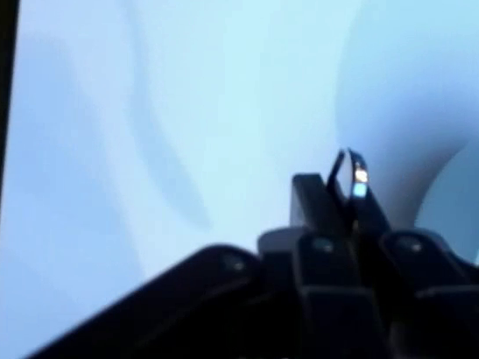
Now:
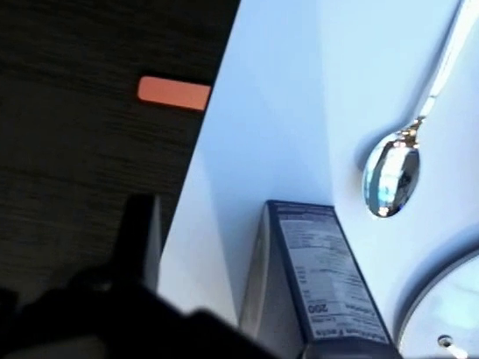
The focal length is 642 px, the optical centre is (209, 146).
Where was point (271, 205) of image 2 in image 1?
out of view
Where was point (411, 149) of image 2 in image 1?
hidden
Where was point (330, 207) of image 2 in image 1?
out of view
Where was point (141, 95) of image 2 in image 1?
out of view
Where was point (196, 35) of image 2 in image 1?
out of view
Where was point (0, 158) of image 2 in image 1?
out of view
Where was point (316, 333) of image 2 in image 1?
out of view
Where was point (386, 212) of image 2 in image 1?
out of view
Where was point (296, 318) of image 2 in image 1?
out of view
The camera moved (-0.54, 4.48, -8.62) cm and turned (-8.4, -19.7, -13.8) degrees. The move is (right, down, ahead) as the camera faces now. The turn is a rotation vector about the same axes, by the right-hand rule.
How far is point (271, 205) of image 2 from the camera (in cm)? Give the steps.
Same point in image 1: out of view, so can't triangulate
Depth ≈ 39.2 cm
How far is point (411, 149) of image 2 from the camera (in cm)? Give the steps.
Same point in image 1: hidden, so can't triangulate
Depth ≈ 38.6 cm
